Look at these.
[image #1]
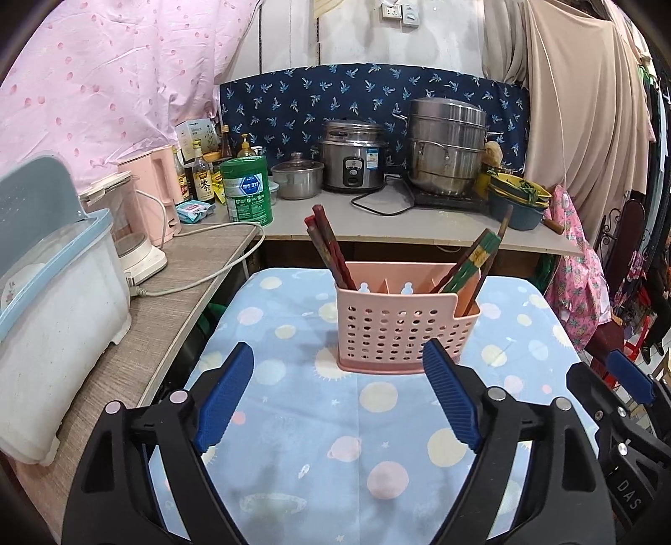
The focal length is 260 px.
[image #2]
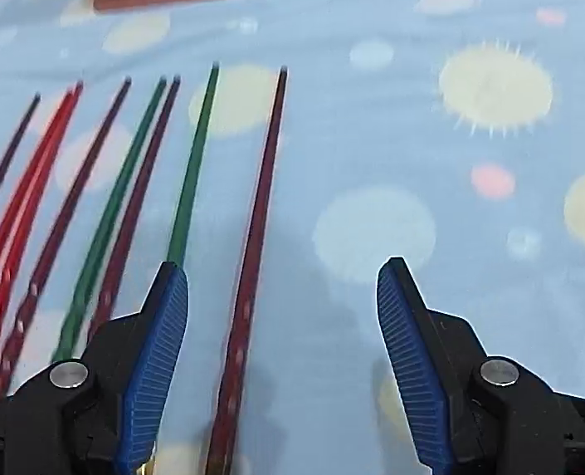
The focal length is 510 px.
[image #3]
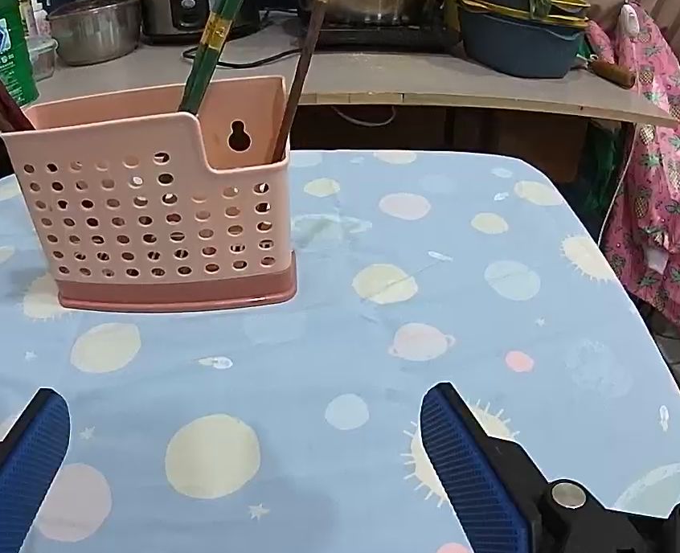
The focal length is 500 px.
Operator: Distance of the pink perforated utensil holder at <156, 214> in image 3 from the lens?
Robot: around 29.5 cm
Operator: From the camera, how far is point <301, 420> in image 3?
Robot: around 27.4 cm
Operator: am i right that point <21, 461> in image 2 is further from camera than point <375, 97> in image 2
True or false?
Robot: false
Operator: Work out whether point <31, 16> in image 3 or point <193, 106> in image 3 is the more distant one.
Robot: point <31, 16> in image 3
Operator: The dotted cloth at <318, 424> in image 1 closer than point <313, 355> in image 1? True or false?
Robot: true
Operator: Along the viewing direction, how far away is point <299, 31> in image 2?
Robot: around 29.3 cm
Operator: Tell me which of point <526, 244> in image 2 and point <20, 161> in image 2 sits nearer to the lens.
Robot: point <526, 244> in image 2
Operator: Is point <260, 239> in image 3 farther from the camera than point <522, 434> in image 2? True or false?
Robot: true
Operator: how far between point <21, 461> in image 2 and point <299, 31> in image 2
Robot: around 28.3 cm
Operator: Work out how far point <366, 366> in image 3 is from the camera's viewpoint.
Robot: around 30.6 cm
